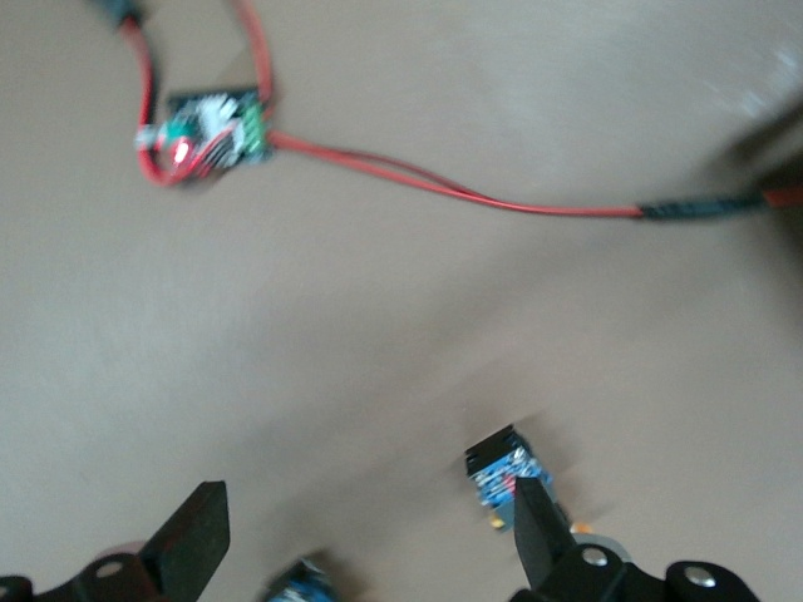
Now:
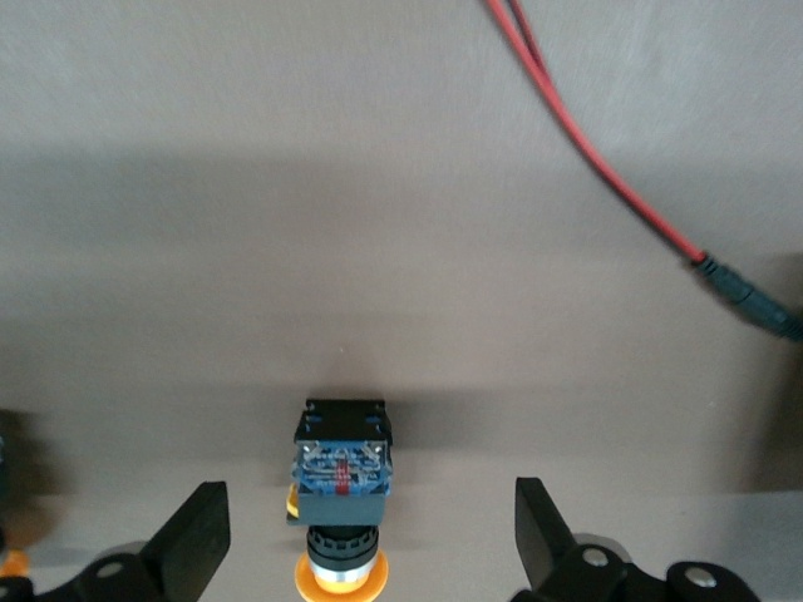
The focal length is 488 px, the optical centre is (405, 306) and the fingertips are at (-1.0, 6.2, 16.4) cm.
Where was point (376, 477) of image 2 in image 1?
[531, 473]
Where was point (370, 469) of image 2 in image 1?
[524, 470]
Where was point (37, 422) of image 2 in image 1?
[332, 550]
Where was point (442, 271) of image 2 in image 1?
[488, 327]
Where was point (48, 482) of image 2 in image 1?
[359, 584]
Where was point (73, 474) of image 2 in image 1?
[369, 573]
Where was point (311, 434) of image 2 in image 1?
[476, 468]
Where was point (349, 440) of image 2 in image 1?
[499, 459]
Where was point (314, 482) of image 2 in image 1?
[495, 497]
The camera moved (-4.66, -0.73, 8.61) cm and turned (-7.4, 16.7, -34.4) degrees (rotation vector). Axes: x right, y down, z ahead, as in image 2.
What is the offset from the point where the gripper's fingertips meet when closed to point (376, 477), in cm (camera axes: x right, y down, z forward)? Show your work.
In image 1: (531, 473)
Lens distortion: small
Without the rotation = (531, 473) rotated by (7.4, -16.7, 34.4) degrees = (299, 407)
Shift in x = 299 - 376 = -77 px
Pixels from centre = 299 - 405 = -106 px
Depth = (focal length * move right - pixels from centre * move ahead) / shift = (488 * (-4.66) - (-106) * 8.61) / (-77) = (-2274.08 - (-912.66)) / (-77) = -1361.42 / (-77) = 17.7 cm
Right of the camera = (x - centre x) * depth / focal length = (376 - 405) * 17.7 / 488 = -1.1 cm
Down from the camera = (y - centre y) * depth / focal length = (477 - 306) * 17.7 / 488 = 6.2 cm
Offset = (right, down, depth) - fingertips = (-1.1, 6.2, 17.7) - (-1.0, 6.2, 16.4) = (-0.1, 0.0, 1.3) cm
Is that point where the fingertips would close? maybe
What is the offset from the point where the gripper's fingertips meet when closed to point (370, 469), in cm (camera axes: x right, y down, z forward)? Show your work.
In image 1: (524, 470)
Lens distortion: small
Without the rotation = (524, 470) rotated by (7.4, -16.7, 34.4) degrees = (295, 401)
Shift in x = 295 - 370 = -75 px
Pixels from centre = 295 - 405 = -110 px
Depth = (focal length * move right - pixels from centre * move ahead) / shift = (488 * (-4.66) - (-110) * 8.61) / (-75) = (-2274.08 - (-947.1)) / (-75) = -1326.98 / (-75) = 17.7 cm
Right of the camera = (x - centre x) * depth / focal length = (370 - 405) * 17.7 / 488 = -1.3 cm
Down from the camera = (y - centre y) * depth / focal length = (469 - 306) * 17.7 / 488 = 5.9 cm
Offset = (right, down, depth) - fingertips = (-1.3, 5.9, 17.7) - (-1.0, 6.2, 16.4) = (-0.3, -0.3, 1.3) cm
Is that point where the fingertips would close? maybe
